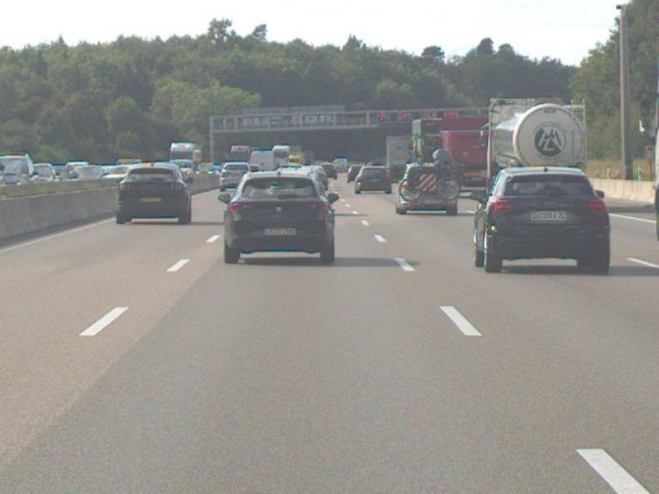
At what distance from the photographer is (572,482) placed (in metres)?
15.5

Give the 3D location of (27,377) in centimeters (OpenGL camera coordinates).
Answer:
(-217, -93, -2322)

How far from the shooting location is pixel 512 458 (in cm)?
1679

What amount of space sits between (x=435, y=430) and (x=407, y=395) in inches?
104

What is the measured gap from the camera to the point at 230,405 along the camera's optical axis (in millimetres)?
20289

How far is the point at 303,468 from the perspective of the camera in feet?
53.5

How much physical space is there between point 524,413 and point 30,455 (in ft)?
12.6

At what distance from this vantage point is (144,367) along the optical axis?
24.4 meters

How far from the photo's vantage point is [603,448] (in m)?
17.2

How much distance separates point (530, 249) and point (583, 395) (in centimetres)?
2332

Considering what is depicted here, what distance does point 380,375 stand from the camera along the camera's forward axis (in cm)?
2351

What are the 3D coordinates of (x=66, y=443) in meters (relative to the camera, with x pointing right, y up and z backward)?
(-1.45, -1.08, -17.75)

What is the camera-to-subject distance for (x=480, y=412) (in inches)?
780

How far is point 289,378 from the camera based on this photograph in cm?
2298

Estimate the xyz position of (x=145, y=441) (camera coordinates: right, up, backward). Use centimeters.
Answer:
(-102, -107, -1786)

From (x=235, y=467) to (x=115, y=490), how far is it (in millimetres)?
1281

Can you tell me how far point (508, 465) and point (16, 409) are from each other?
179 inches
